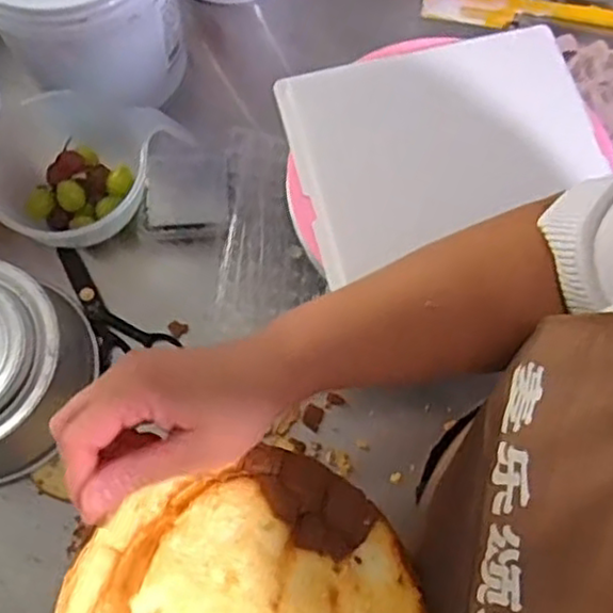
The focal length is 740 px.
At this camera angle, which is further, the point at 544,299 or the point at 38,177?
the point at 38,177

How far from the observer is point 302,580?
15.94 inches

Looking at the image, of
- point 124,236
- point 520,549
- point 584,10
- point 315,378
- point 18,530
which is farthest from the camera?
point 584,10

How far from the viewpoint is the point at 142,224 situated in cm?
75.4

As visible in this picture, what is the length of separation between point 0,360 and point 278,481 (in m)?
0.340

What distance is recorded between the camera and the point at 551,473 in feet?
1.141

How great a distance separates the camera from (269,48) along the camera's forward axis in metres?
0.921

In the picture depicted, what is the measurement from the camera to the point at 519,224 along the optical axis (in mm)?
444

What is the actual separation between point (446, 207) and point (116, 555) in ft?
1.316

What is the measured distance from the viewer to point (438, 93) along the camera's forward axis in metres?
0.649

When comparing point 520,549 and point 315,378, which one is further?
point 315,378

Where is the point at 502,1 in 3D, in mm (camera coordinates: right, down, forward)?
(224, -348, 845)

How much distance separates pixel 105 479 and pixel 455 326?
0.208 m

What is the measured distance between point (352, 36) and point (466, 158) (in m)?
0.365

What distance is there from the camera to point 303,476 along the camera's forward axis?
43.1 centimetres

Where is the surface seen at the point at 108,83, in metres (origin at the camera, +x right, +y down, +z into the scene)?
(-0.186, -0.209, 0.704)

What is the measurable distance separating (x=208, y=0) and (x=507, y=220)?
1.831ft

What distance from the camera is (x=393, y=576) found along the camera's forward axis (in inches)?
16.35

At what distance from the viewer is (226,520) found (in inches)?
16.09

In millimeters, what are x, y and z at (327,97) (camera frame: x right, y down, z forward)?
(19, -185, 660)

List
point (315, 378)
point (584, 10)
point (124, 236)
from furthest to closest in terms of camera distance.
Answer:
point (584, 10), point (124, 236), point (315, 378)

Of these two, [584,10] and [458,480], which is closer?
[458,480]

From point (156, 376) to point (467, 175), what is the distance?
1.234 ft
